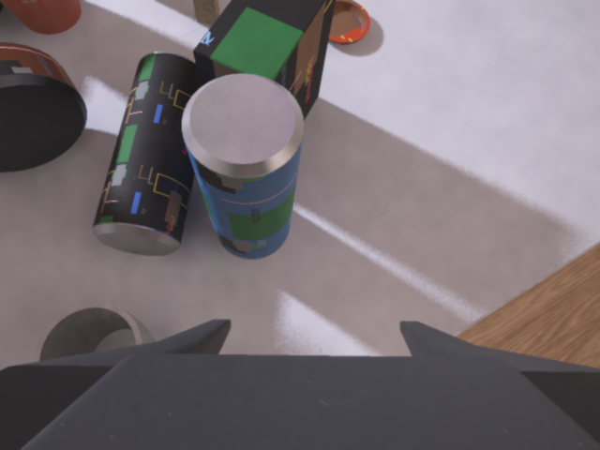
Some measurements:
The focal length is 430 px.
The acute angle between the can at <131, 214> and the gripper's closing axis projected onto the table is 86 degrees.
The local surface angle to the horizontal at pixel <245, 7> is 0 degrees.
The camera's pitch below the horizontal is 69 degrees.
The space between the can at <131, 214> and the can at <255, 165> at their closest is 1.6cm.
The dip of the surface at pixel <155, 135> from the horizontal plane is 10 degrees.
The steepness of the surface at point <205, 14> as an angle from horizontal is 90 degrees.
